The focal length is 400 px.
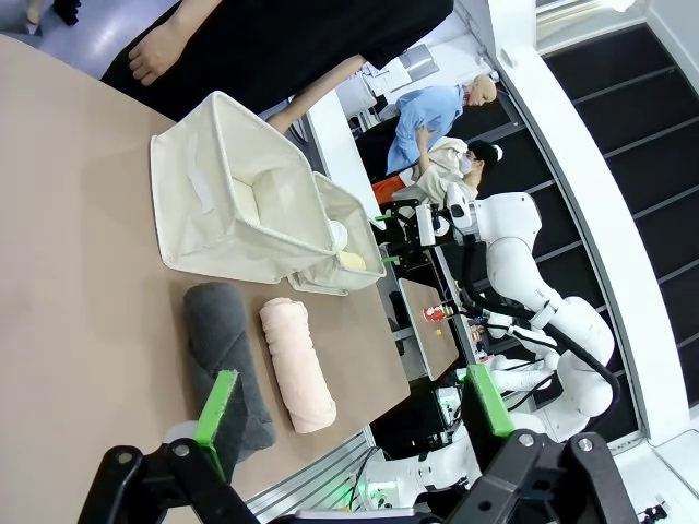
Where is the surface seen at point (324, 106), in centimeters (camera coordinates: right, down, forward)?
(-10.4, -71.9, 166.3)

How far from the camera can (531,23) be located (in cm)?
310.5

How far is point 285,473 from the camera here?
0.529 meters

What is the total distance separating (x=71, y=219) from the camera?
359mm

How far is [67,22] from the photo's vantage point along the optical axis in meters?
1.293

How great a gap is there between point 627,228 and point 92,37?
452.5cm

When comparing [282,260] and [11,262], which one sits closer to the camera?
[11,262]

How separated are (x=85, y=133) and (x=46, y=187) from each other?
0.366 ft

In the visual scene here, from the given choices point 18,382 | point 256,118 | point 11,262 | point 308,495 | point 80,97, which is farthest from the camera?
point 308,495

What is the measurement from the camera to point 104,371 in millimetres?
339

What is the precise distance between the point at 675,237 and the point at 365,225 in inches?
152.47

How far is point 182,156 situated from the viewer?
1.619 feet

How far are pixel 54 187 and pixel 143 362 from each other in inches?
8.70

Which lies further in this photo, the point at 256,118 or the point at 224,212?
the point at 256,118

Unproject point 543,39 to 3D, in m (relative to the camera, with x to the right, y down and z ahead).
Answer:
(2.188, -2.564, 3.553)

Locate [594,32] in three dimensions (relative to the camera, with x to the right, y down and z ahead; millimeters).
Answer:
(2768, -2653, 3269)

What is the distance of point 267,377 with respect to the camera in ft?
1.928

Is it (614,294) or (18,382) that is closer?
(18,382)

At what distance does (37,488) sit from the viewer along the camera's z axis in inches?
8.58

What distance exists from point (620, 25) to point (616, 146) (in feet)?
5.203

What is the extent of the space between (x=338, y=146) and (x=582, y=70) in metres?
3.614

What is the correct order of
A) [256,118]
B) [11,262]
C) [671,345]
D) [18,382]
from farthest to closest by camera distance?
1. [671,345]
2. [256,118]
3. [11,262]
4. [18,382]

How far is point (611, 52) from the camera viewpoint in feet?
10.756
